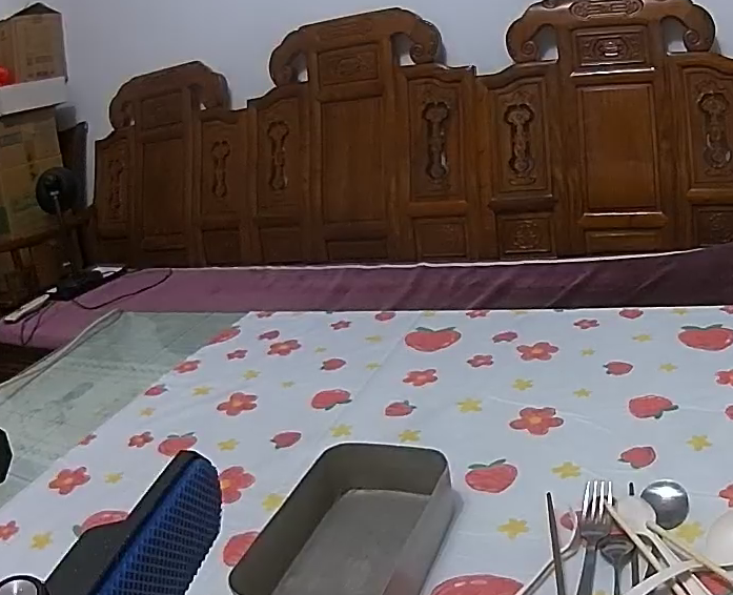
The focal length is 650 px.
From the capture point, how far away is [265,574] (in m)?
0.49

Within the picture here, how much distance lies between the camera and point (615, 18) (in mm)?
1391

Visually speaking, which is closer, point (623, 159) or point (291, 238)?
point (623, 159)

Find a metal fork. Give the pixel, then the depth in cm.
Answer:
(591, 554), 46.1 cm

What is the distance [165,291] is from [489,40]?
1.12 meters

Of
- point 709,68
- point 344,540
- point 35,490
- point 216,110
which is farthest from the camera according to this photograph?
point 216,110

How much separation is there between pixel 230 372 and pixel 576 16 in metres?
1.18

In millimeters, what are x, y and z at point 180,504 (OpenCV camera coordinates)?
(-33, 35, 105)

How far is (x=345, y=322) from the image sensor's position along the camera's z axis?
104.6 cm

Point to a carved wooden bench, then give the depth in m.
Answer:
[449, 181], 1.637 m

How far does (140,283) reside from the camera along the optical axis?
1928mm

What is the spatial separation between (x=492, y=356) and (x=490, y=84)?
969 mm

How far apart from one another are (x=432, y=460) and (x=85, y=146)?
2.17 m

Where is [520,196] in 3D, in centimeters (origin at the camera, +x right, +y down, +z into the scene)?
(37.7, -25.2, 156.0)

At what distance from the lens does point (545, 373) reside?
0.76 meters

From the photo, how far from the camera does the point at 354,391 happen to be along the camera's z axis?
81.4cm

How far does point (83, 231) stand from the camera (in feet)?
7.20

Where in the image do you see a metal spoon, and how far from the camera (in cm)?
[665,501], 47.4 cm

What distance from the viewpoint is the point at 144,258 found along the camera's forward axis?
2.12 meters

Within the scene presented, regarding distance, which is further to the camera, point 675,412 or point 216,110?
point 216,110
